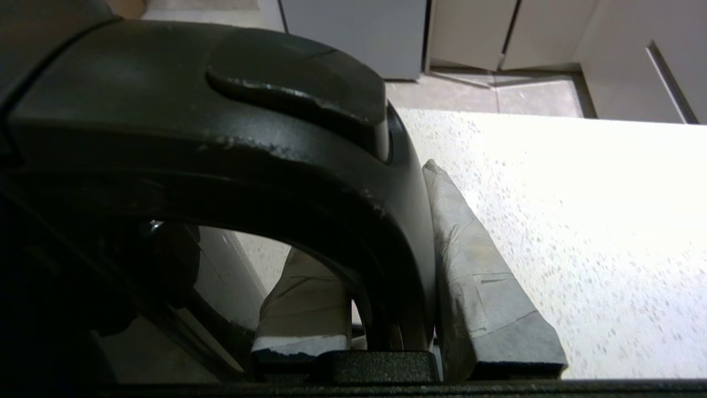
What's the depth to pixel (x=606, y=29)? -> 53.0 in
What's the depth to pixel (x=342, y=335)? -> 2.9 in
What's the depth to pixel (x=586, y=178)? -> 14.7 in
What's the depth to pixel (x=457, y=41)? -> 61.4 in
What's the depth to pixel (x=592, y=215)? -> 13.7 in
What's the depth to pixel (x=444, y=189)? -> 4.1 in
